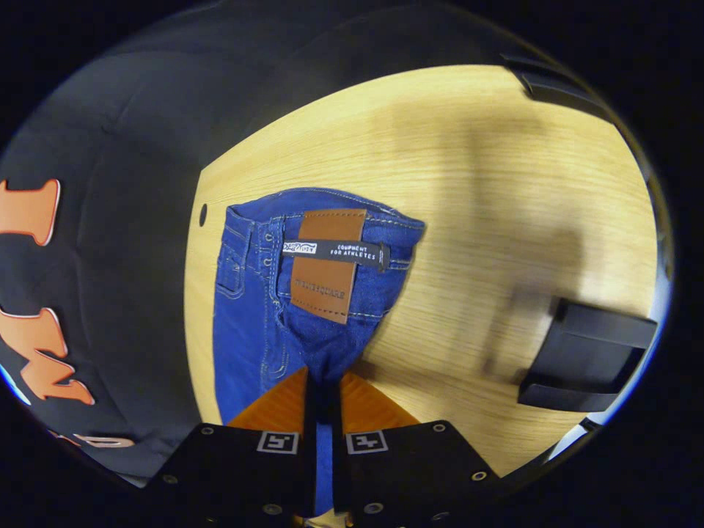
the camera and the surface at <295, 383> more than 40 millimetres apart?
Yep
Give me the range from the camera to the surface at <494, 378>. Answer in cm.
8.9
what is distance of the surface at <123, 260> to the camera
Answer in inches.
13.2
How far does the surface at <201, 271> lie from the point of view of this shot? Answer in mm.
392
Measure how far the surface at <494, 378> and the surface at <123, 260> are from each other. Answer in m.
0.636
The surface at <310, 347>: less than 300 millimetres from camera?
Yep
